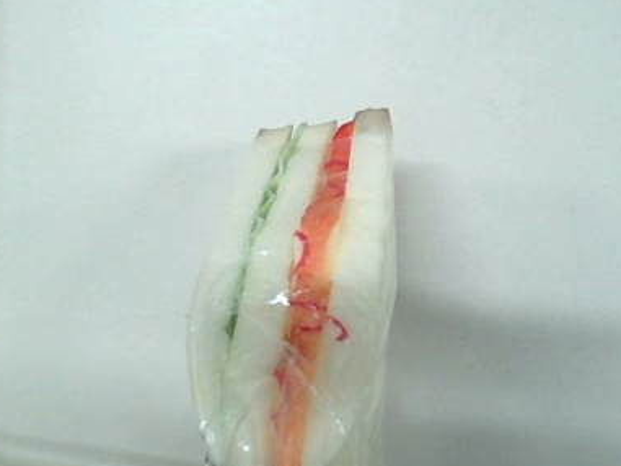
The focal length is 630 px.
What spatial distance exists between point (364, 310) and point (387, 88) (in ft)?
0.508

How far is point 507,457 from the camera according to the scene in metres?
0.280

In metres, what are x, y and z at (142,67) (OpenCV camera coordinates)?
(-0.072, -0.070, 0.276)

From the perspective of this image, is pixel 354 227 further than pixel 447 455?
No

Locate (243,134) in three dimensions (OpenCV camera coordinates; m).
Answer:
(-0.029, -0.042, 0.276)

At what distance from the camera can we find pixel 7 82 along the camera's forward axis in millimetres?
281

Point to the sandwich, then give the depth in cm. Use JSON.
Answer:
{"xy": [297, 318], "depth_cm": 13.2}

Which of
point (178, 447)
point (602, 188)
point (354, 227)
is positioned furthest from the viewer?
point (178, 447)

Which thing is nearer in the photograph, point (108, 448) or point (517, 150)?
point (517, 150)

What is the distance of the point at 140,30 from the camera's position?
27.5 cm

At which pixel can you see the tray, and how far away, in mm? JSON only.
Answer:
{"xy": [577, 204], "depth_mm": 268}

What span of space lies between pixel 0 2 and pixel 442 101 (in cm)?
19.3

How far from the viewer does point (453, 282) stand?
0.275 m

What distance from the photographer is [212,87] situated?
0.903 feet

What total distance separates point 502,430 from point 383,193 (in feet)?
0.546

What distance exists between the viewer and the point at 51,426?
29.6 cm

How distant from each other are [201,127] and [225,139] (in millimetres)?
12

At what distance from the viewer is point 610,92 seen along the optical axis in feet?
0.862

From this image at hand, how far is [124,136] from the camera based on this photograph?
28.0 cm
